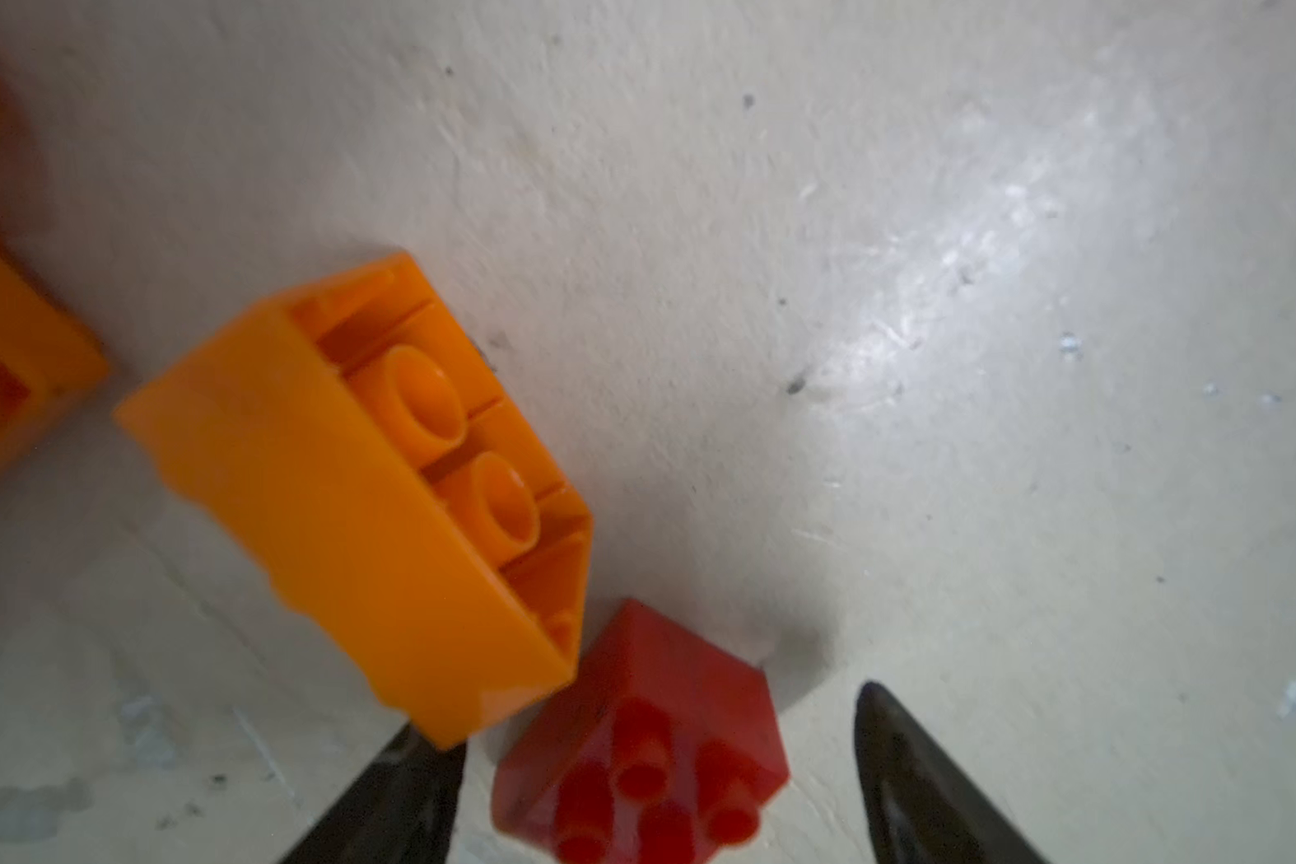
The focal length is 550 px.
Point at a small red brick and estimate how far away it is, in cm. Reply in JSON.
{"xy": [641, 759], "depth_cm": 7.9}
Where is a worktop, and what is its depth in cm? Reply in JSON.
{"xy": [1010, 258], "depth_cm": 8.0}
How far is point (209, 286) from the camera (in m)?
0.078
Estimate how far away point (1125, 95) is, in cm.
7.4
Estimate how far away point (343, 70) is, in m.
0.070
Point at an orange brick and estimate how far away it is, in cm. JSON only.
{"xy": [360, 497], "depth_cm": 5.5}
